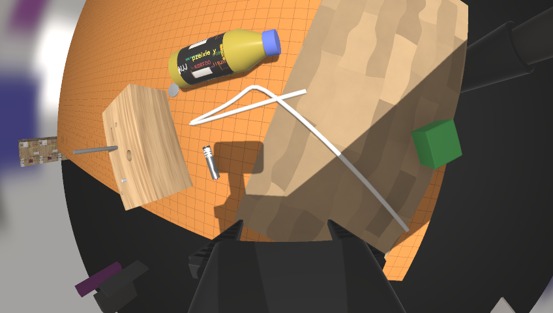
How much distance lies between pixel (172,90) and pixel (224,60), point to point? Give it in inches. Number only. 4.9
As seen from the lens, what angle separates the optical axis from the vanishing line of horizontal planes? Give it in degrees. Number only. 75
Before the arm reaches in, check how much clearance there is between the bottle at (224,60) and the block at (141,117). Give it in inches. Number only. 1.9
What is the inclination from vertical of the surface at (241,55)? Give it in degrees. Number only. 40
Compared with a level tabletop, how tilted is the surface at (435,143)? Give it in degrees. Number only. 0
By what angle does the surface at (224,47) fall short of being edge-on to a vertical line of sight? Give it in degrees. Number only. 80
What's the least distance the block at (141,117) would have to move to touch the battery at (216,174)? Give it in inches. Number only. 1.6
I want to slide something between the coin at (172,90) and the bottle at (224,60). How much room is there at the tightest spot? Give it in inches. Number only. 1.0
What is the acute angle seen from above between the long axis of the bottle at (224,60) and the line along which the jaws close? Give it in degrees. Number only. 6
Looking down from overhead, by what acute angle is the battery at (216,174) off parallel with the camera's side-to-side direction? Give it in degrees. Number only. 71
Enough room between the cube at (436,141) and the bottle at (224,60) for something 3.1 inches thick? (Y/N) Y
